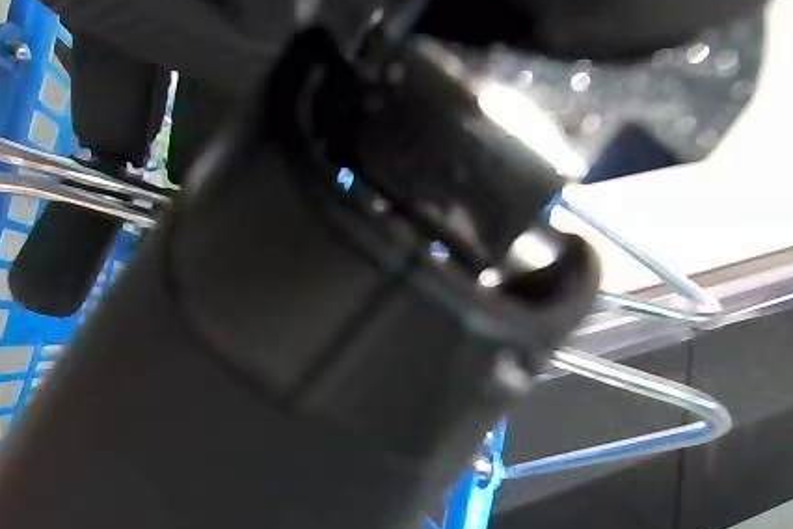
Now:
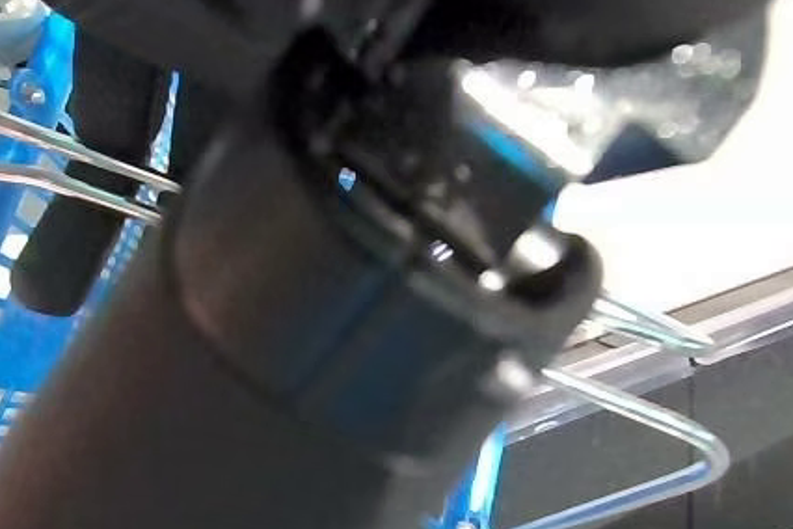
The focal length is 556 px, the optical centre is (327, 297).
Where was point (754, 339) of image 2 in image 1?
[764, 306]
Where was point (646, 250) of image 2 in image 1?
[660, 215]
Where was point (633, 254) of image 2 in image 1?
[646, 219]
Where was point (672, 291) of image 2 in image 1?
[684, 259]
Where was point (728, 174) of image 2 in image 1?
[751, 141]
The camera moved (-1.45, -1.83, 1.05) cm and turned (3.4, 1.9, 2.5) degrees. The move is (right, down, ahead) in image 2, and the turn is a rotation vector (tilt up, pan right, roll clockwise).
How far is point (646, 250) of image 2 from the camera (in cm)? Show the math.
Match in image 1: (660, 215)
Lens distortion: small
With the camera's turn undone = (660, 215) rotated by (-3.4, -1.9, -2.5) degrees = (630, 236)
Disparity in x = 630 - 646 = -16 px
Pixels from centre = 630 - 327 = 303 px
Depth = (focal length * move right - pixels from centre * move ahead) / disparity = (556 * (-1.45) - 303 * 1.05) / (-16) = (-806.2 - 318.15) / (-16) = -1124.35 / (-16) = 70.3 cm
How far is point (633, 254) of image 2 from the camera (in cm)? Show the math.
Match in image 1: (646, 219)
Lens distortion: small
With the camera's turn undone = (646, 219) rotated by (-3.4, -1.9, -2.5) degrees = (617, 240)
Disparity in x = 617 - 633 = -16 px
Pixels from centre = 617 - 327 = 290 px
Depth = (focal length * move right - pixels from centre * move ahead) / disparity = (556 * (-1.45) - 290 * 1.05) / (-16) = (-806.2 - 304.5) / (-16) = -1110.7 / (-16) = 69.4 cm
